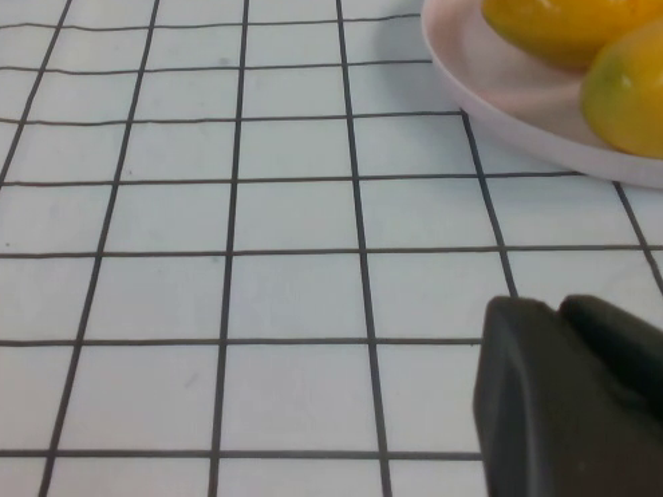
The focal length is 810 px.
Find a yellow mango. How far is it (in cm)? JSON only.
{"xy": [624, 87], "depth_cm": 26.9}
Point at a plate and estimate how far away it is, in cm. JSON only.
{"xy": [514, 94], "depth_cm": 34.7}
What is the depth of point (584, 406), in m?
0.080
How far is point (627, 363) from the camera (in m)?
0.089
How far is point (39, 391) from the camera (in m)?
0.259
